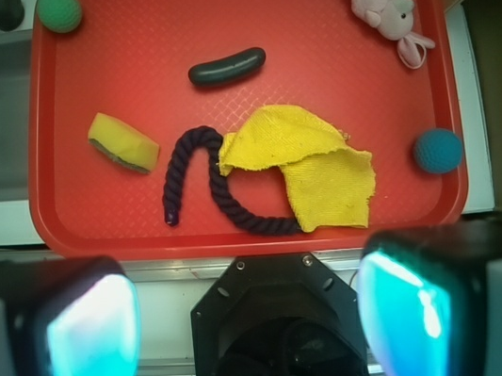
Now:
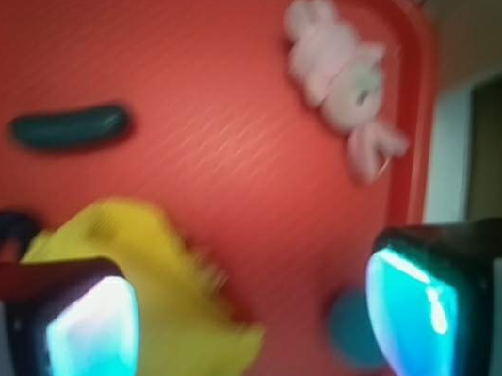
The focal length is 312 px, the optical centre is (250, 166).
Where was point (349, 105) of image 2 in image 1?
[397, 22]
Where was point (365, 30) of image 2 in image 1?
out of view
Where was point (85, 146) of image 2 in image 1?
[237, 79]
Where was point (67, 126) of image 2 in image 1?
[230, 63]
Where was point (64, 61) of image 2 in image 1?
[208, 30]
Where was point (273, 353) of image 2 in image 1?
[383, 185]
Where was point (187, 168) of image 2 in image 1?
[304, 80]
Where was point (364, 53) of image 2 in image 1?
out of view
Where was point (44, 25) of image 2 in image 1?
[188, 9]
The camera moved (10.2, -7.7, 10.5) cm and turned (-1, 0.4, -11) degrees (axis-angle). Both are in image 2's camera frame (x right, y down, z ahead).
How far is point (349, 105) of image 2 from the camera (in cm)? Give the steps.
In image 1: (397, 22)
Lens distortion: too large to triangulate
Depth ≈ 17.6 cm
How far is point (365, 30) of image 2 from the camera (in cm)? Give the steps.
In image 1: out of view, so can't triangulate
Depth ≈ 20.1 cm
